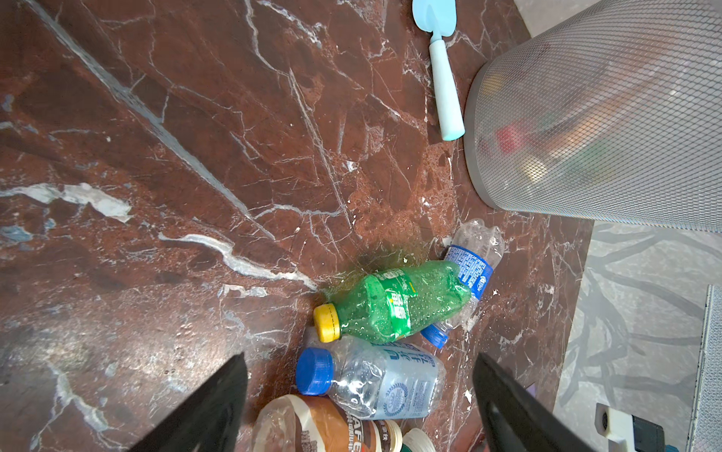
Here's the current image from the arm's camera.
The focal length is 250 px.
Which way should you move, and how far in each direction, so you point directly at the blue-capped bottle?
Right 2.2 cm, down 12.8 cm.
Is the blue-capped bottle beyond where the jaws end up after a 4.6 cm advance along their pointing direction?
Yes.
